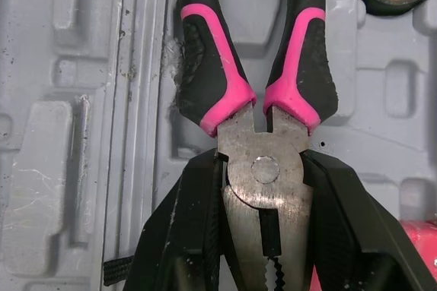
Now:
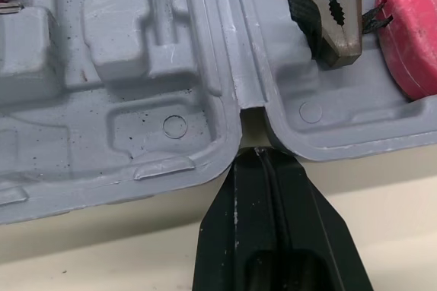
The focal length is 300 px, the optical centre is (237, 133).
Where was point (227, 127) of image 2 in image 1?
out of view
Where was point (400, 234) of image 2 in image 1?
out of view
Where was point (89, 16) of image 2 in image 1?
[6, 228]
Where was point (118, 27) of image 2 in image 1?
[29, 243]
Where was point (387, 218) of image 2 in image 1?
out of view
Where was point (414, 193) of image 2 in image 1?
out of view
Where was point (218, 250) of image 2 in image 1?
on the gripper
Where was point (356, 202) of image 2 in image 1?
out of view
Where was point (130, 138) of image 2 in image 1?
out of view
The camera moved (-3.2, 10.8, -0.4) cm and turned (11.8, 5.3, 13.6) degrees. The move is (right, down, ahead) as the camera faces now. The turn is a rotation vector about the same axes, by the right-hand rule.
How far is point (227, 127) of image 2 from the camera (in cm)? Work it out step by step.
Same point in image 1: out of view, so can't triangulate
Depth ≈ 8.1 cm
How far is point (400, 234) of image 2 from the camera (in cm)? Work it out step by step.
Same point in image 1: out of view, so can't triangulate
Depth ≈ 10.1 cm
